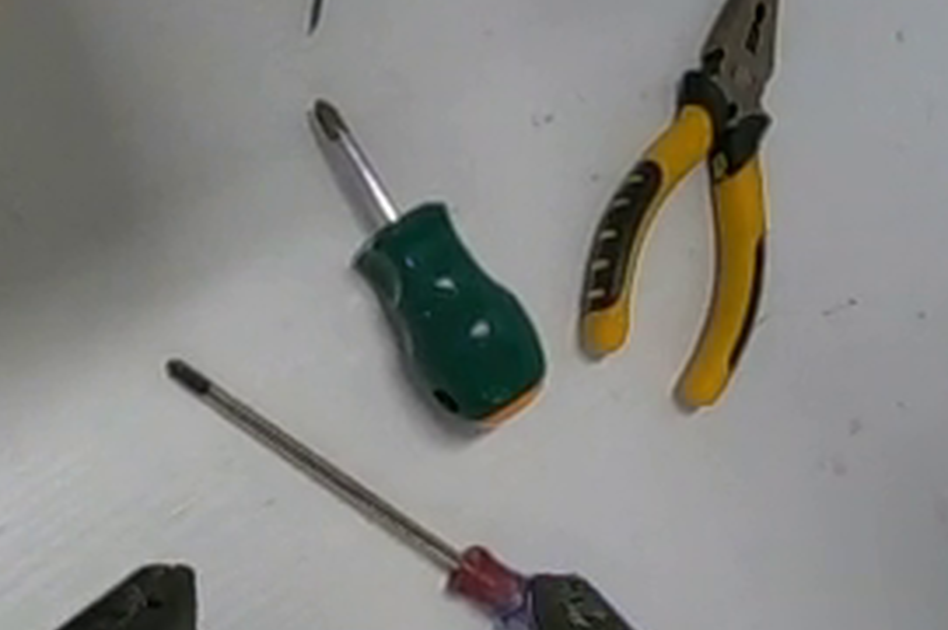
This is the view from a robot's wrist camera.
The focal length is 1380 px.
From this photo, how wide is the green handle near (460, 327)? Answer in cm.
about 3.0 centimeters
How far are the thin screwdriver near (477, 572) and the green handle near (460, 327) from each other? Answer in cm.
about 7.0 centimeters
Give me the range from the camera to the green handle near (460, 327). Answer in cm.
about 36.4 centimeters
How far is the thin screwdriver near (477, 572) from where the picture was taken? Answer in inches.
about 15.1 inches
